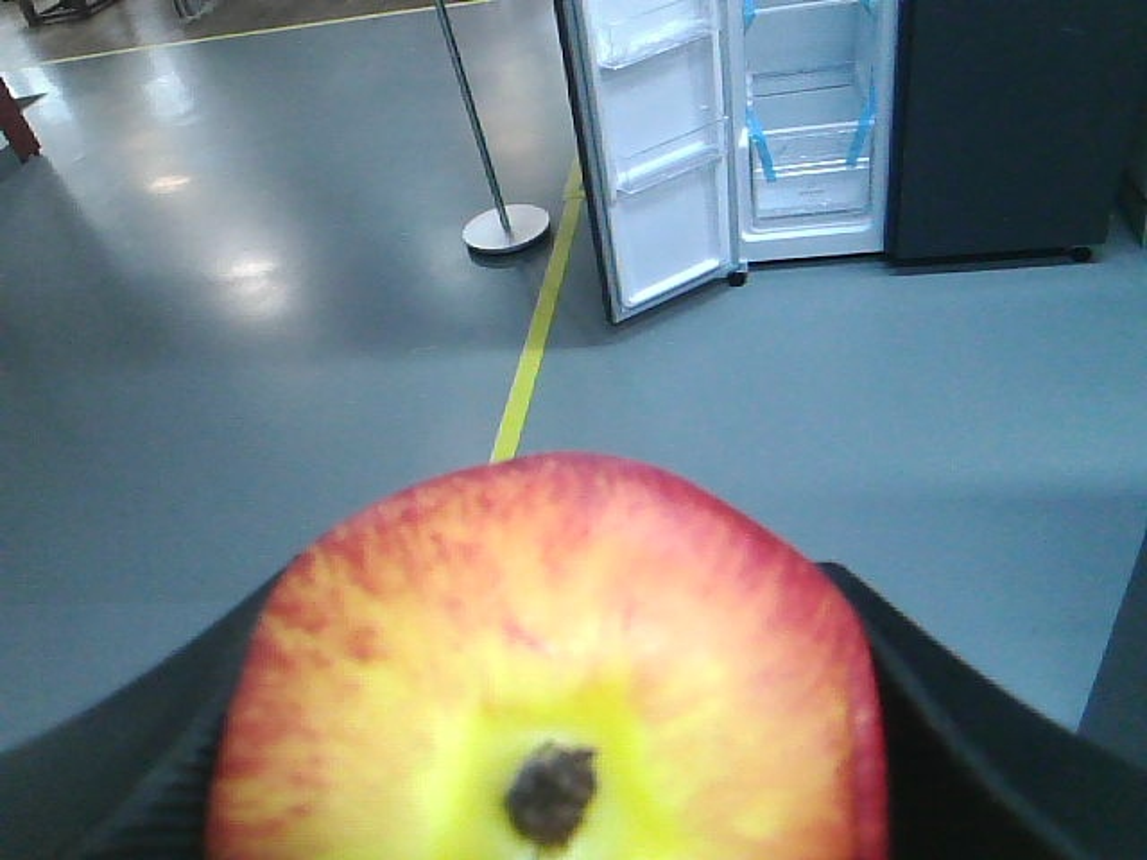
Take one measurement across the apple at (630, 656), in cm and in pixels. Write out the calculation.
True size ~ 6.2 cm
Edge pixels: (248, 656), (868, 656)
Apparent size = 868 - 248 = 620 px
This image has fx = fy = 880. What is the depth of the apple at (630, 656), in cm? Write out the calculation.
Distance = focal length * true size / apparent size = 880 * 6.2 / 620 = 8.8 cm
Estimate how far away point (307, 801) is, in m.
0.078
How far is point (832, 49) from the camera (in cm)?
235.1
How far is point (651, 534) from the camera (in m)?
0.090
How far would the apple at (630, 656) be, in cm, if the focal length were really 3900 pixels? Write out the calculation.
Distance = focal length * true size / apparent size = 3900 * 6.2 / 620 = 39.0 cm
